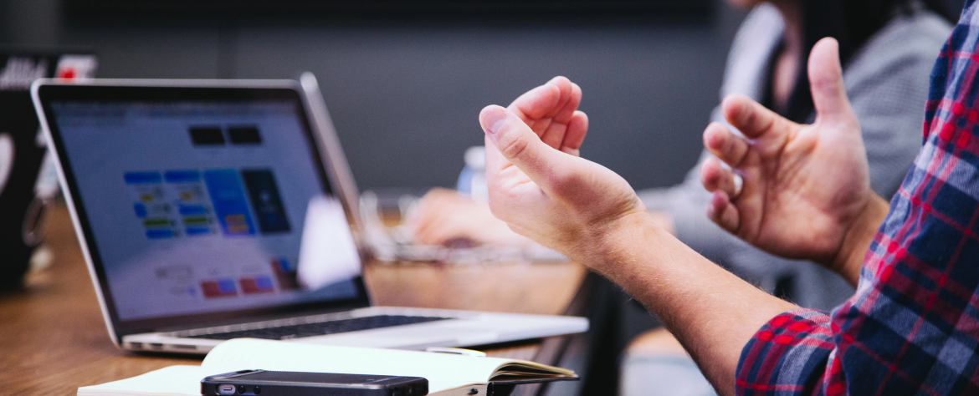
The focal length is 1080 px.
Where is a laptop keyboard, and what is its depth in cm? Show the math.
Pixel: (320, 327)
Opposite edges: (185, 337), (443, 319)
Size in the image = √((443 - 185)² + (337 - 319)²) = 259 px
Real size ≈ 17.1 cm
Distance from the camera = focal length × real size / size in the image = 1080 × 17.1 / 259 = 71.3 cm
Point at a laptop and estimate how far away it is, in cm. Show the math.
Pixel: (231, 219)
Opposite edges: (32, 93), (571, 332)
Size in the image = √((571 - 32)² + (332 - 93)²) = 590 px
Real size ≈ 40.0 cm
Distance from the camera = focal length × real size / size in the image = 1080 × 40.0 / 590 = 73.2 cm
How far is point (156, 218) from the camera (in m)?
0.71
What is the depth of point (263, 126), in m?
0.79
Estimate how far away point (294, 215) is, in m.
0.78
